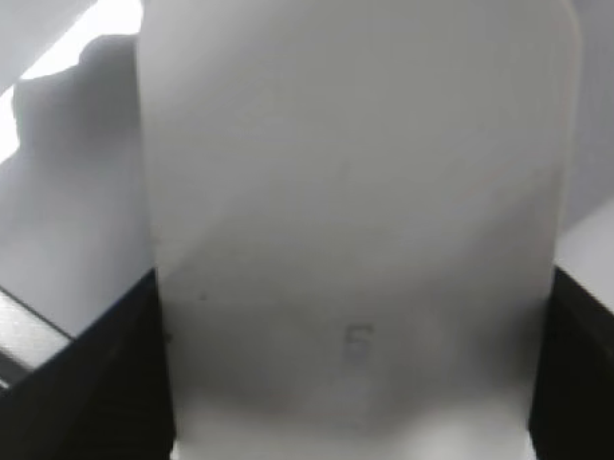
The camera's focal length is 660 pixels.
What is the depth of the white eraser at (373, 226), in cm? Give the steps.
True size: about 6.0 cm
Opposite edges: (152, 226), (557, 226)
Size in the image = 557 - 152 = 405 px
Depth = focal length * true size / size in the image = 660 * 6.0 / 405 = 9.8 cm
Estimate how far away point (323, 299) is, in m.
0.099
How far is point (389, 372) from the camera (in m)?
0.104
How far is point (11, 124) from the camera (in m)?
0.128
